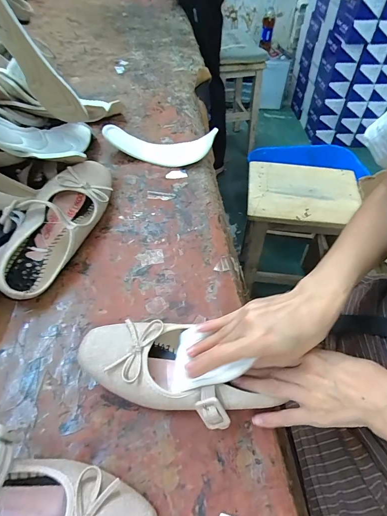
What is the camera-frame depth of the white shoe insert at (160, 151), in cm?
56.3
